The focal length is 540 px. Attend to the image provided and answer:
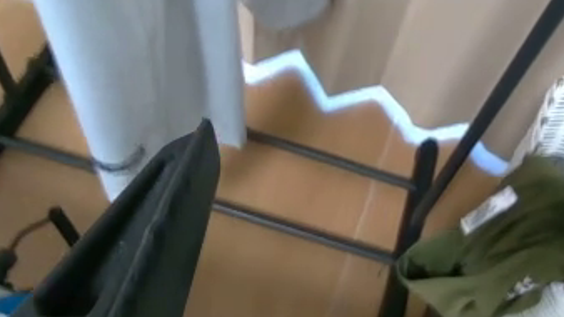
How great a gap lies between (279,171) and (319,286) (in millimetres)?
206

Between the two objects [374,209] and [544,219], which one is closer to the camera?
[544,219]

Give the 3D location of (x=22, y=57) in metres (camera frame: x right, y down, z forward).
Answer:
(-0.430, -0.170, 1.011)

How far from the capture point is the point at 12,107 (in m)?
0.950

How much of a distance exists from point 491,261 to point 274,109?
588mm

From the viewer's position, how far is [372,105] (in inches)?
39.60

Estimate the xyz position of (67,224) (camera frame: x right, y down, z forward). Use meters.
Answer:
(-0.314, 0.100, 0.877)

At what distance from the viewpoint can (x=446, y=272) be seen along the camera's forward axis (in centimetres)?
52.2

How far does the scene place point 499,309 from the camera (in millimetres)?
482

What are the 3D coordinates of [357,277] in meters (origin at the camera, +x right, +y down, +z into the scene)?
(0.126, 0.195, 0.872)

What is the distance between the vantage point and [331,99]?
1.007 metres

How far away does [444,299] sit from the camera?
507mm

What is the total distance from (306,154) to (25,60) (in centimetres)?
49.9

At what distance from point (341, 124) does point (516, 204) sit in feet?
1.791

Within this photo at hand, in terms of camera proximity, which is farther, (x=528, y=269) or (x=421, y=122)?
(x=421, y=122)

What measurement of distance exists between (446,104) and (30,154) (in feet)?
2.358

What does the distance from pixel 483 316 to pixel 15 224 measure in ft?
2.309

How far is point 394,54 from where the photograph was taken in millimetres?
987

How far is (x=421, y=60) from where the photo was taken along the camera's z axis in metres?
0.971

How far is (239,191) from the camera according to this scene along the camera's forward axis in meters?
0.923
